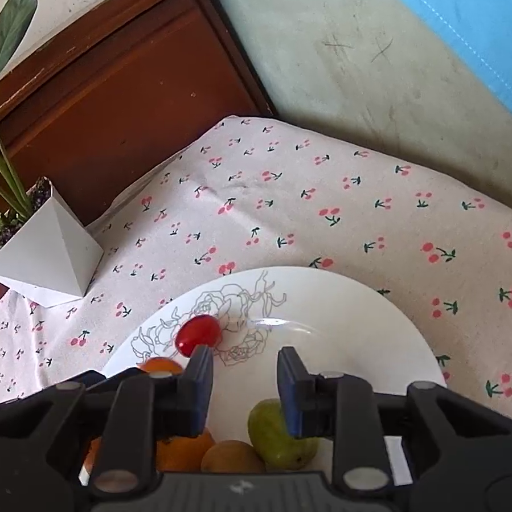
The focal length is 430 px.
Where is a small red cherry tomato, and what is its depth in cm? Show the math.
Location: (203, 330)
Opposite edges: (175, 343), (220, 326)
Size in pixels = √((220 − 175)² + (343 − 326)²) = 48 px
Physical size ≈ 2.6 cm
Distance from the camera = focal length × physical size / size in pixels = 430 × 2.6 / 48 = 23.3 cm
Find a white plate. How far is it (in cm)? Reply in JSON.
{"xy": [342, 327], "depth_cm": 19.9}
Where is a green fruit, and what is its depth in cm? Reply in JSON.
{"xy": [285, 453], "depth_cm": 15.5}
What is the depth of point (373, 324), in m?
0.19
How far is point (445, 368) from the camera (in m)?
0.17
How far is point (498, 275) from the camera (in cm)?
18.0
